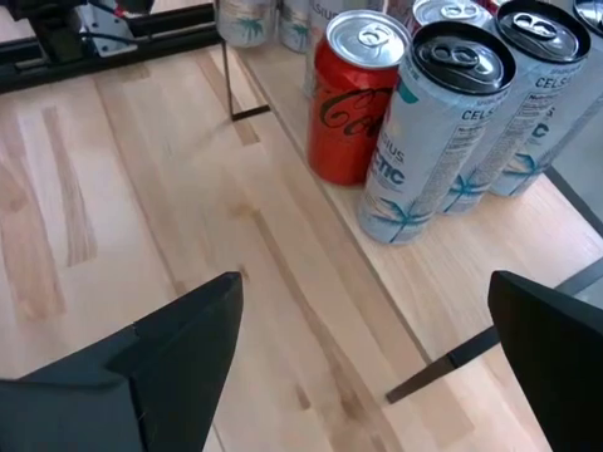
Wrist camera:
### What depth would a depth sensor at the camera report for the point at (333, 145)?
approx. 0.293 meters

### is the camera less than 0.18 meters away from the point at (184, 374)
yes

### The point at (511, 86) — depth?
approx. 0.209 meters

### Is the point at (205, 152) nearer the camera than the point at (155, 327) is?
no

